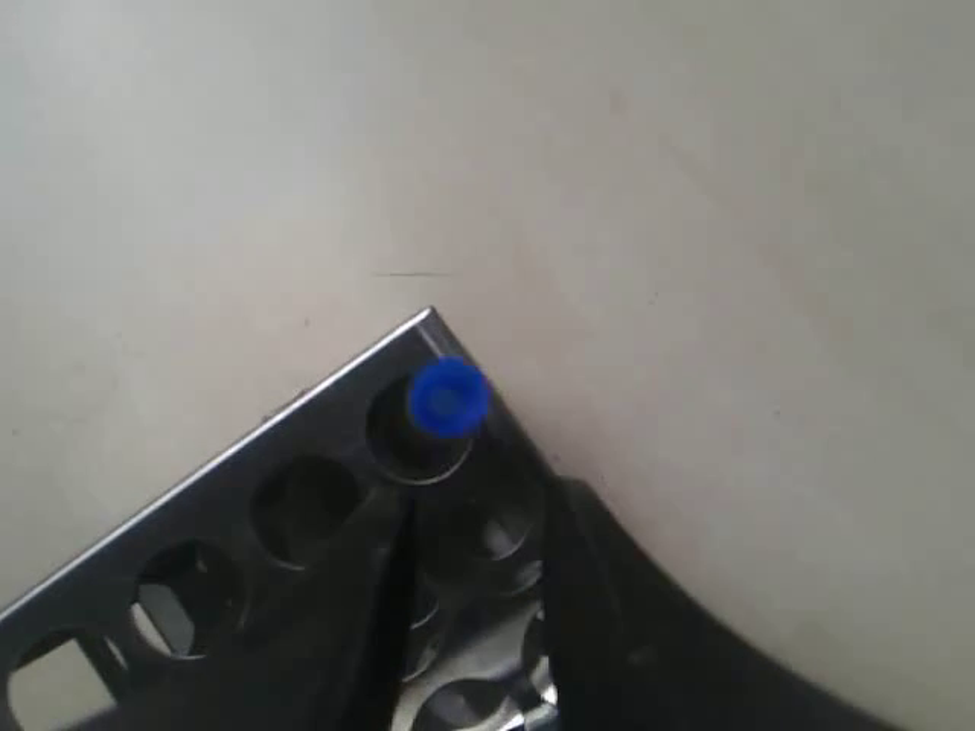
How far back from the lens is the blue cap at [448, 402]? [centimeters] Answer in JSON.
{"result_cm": 13.4}
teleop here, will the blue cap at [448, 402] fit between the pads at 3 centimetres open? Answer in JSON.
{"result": true}
